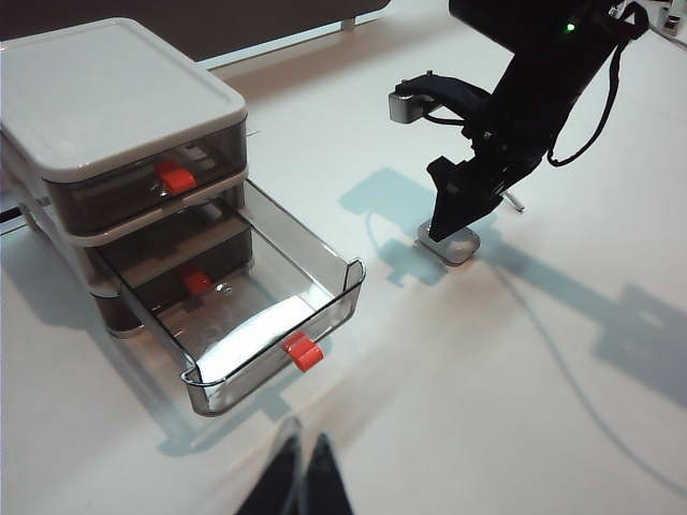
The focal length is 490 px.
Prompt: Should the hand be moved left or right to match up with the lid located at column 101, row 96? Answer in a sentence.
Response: For the lid located at column 101, row 96, it's left.

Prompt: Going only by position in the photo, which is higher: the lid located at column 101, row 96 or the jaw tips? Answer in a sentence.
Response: In the photo, the lid located at column 101, row 96 appears higher than the jaw tips.

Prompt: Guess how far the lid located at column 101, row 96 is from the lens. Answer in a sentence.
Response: That's 12.3 inches.

